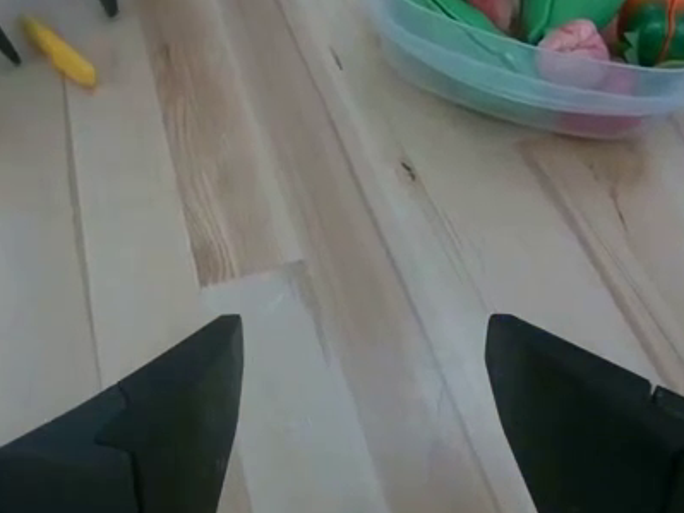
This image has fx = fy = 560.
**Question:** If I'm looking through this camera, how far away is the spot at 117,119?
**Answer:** 0.265 meters

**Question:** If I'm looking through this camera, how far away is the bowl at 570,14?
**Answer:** 0.249 meters

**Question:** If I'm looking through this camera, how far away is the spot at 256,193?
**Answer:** 0.247 meters

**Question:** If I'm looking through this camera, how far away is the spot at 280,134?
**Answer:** 0.263 meters

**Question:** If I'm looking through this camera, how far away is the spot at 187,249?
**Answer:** 0.233 meters

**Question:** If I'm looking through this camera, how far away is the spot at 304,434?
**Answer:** 0.200 meters

